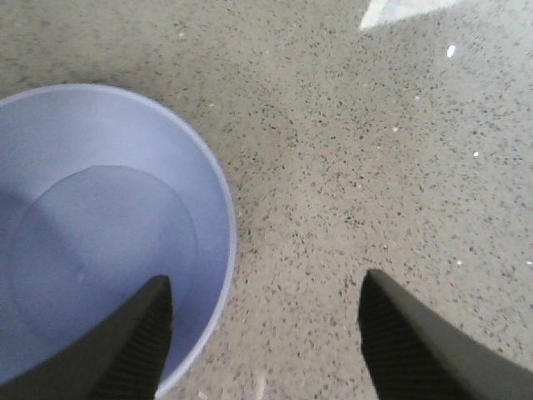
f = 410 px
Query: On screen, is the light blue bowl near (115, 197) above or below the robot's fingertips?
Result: above
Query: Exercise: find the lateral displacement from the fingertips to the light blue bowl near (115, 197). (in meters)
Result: 0.092 m to the left
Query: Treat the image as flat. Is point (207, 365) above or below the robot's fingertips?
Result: below
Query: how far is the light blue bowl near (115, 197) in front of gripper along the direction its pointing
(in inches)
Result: 5.2 in
